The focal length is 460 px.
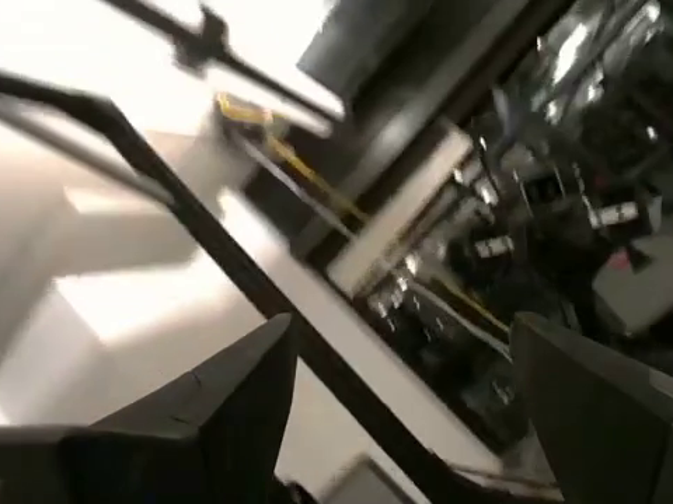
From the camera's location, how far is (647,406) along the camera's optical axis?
0.196 ft

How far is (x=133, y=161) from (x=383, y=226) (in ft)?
9.263

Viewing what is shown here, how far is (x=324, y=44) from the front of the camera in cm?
267.5

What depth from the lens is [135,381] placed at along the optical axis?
2.906 metres

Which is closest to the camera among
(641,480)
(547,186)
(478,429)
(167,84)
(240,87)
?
(641,480)

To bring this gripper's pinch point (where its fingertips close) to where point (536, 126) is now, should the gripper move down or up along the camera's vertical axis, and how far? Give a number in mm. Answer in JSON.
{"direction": "up", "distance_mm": 283}

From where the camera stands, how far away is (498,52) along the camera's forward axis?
3143mm

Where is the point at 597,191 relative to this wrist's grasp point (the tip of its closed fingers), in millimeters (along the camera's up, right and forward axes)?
(86, 272, 375)

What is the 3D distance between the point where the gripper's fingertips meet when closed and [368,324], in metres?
3.498

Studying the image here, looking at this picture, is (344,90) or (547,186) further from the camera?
(344,90)

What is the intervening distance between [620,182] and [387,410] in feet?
1.322

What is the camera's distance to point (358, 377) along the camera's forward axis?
627mm

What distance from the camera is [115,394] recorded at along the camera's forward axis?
116.27 inches

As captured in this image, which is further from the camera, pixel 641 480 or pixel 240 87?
pixel 240 87

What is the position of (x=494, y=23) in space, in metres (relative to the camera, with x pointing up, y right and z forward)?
(1.582, 1.090, 3.050)

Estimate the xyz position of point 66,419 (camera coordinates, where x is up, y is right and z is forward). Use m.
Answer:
(-1.092, -1.753, 3.049)

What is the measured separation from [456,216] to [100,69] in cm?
239.9

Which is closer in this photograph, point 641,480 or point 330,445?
point 641,480

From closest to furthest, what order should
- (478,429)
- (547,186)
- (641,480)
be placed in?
(641,480) < (547,186) < (478,429)

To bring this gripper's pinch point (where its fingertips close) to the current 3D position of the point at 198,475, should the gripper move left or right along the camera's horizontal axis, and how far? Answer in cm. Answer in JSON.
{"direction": "left", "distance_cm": 3.5}

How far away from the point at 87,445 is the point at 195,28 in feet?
5.045

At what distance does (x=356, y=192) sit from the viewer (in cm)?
340.5

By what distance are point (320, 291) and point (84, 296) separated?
1.613 meters

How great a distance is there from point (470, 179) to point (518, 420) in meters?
1.832

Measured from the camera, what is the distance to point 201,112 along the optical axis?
285.8 cm

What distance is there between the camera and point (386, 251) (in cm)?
347.4

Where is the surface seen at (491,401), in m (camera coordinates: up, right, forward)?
(-1.127, 1.173, 3.348)
